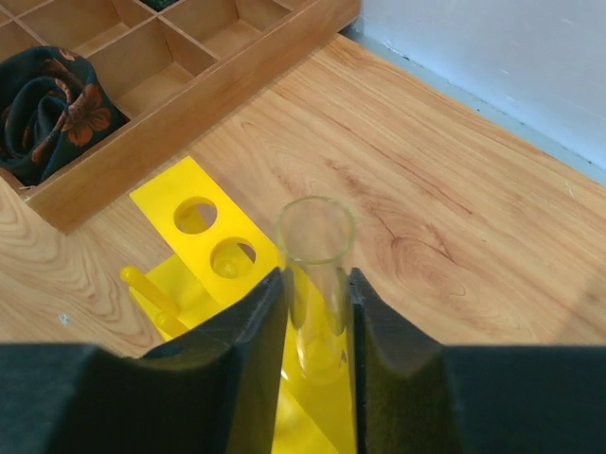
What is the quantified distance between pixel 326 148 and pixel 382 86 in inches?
3.52

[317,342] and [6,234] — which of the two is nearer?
[317,342]

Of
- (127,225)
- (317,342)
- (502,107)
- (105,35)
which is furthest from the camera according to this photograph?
(105,35)

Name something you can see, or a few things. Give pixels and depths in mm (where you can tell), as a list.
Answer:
- upright clear tube (316, 248)
- yellow rack (209, 235): 205 mm

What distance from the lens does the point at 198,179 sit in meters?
0.22

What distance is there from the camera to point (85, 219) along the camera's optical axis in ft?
1.04

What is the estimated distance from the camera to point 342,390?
164 mm

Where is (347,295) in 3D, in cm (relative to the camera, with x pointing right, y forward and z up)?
(1.4, 12.1, -2.0)

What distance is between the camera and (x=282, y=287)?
0.13m

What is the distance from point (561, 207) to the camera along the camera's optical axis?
30.5 centimetres

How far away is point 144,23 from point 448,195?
29.1 centimetres

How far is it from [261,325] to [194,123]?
27.9 centimetres

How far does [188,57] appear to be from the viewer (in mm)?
362

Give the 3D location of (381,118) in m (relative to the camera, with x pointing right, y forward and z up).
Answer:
(0.069, 0.355, 0.096)

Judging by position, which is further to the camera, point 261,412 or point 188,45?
point 188,45

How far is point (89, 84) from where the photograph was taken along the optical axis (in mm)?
271

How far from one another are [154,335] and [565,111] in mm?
371

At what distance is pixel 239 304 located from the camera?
0.11m
